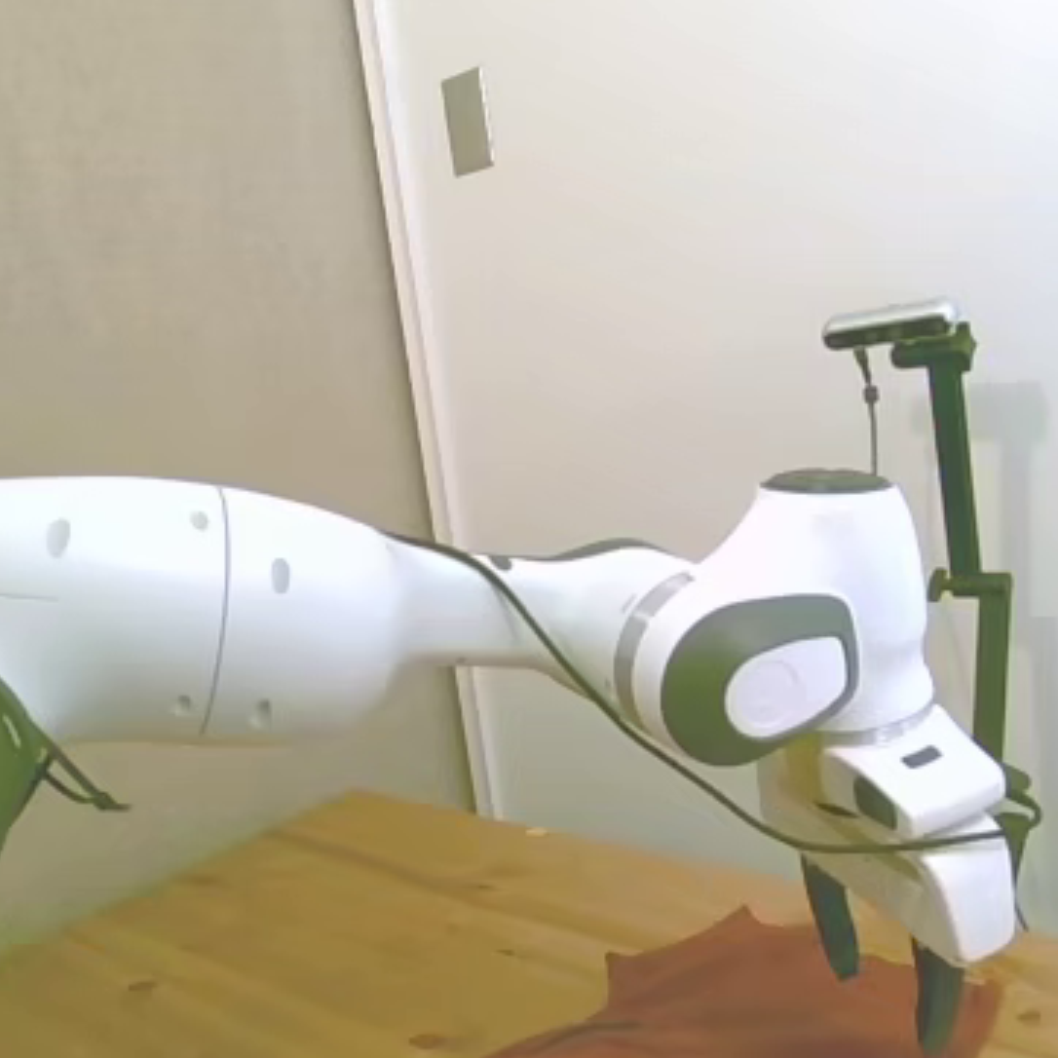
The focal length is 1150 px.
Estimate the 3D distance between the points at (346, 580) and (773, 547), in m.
0.228
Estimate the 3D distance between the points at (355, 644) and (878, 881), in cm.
36.1
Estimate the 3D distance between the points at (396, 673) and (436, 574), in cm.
11.1
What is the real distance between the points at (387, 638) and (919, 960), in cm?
38.2
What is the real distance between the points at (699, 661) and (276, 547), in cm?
21.1
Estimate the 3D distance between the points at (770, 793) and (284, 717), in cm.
40.2
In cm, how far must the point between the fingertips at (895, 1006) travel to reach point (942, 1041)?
4.8
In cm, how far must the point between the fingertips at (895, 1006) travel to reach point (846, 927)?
5.6
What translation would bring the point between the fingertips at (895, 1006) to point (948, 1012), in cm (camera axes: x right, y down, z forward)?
1.2, -1.4, -5.7
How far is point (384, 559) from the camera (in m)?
0.467
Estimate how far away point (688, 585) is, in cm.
57.6
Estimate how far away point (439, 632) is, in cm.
59.2
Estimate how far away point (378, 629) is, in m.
0.458
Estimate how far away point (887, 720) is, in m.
0.607
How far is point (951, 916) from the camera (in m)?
0.587
